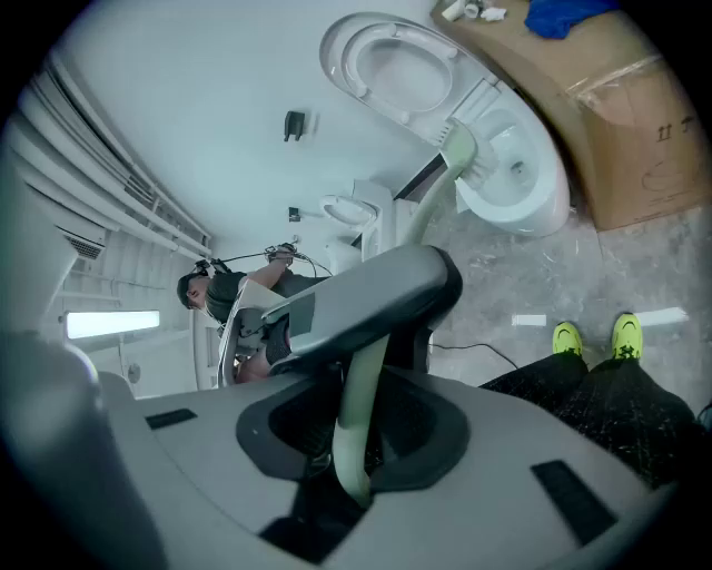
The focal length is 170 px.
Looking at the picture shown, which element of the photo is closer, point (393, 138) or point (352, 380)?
point (352, 380)

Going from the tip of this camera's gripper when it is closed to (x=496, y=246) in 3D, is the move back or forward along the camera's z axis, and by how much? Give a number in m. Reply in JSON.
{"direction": "forward", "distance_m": 0.675}

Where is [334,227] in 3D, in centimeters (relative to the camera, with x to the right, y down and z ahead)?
(-31.5, -82.8, 235.1)

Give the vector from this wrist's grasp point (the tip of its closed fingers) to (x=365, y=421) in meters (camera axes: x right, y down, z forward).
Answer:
(0.013, 0.029, -0.022)

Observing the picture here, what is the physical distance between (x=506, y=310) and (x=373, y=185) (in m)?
1.272

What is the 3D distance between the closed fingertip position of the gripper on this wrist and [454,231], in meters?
1.276

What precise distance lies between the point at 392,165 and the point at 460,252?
0.900m

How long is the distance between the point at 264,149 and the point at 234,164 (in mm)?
356

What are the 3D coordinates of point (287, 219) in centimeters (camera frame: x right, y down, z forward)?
(-92.1, -87.4, 208.8)

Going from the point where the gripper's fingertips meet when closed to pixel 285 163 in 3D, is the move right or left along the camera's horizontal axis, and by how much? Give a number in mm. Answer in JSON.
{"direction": "left", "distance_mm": 584}

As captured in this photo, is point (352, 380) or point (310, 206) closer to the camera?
point (352, 380)

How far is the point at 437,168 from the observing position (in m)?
1.207

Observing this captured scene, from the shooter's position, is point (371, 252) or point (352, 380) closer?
point (352, 380)

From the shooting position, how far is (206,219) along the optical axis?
1857mm

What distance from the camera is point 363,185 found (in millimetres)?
1212

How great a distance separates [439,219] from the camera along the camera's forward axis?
3.938ft

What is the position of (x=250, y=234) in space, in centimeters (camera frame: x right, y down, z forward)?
(-173.8, -83.4, 245.5)

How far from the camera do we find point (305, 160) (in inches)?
45.71

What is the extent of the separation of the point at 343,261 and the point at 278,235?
3.777 ft

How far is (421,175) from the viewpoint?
131.9 cm

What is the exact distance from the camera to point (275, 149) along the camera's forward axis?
101.3 centimetres

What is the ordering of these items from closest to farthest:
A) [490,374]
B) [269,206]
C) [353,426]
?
[353,426]
[490,374]
[269,206]

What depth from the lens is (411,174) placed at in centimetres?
131.1

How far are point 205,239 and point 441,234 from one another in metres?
3.483

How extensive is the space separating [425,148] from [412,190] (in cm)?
51.8

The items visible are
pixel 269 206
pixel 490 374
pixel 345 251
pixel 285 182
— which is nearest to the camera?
pixel 490 374

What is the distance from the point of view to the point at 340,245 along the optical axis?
251.1cm
